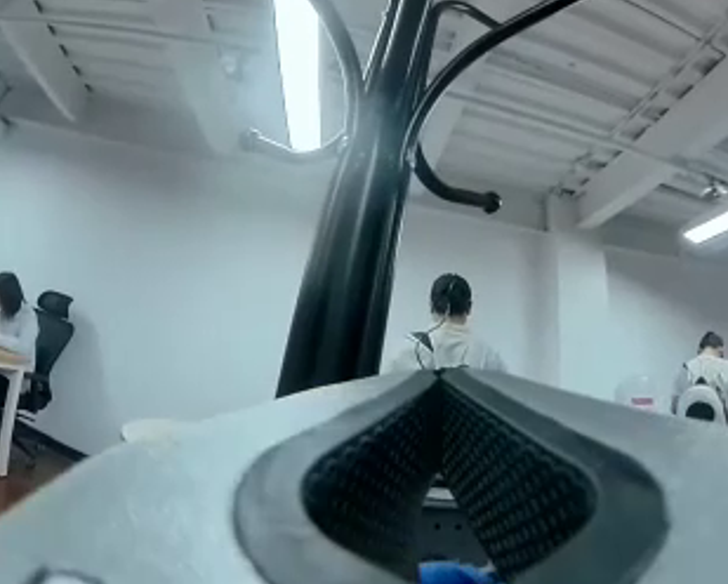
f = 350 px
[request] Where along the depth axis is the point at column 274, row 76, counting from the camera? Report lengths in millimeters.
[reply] 2237
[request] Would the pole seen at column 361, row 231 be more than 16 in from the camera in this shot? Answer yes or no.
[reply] no
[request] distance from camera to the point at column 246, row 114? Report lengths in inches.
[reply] 108.1
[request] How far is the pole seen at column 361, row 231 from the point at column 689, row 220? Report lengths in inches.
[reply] 168.4
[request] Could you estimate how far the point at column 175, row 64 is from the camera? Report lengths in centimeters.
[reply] 187.5
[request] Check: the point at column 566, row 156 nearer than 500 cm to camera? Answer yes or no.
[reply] yes
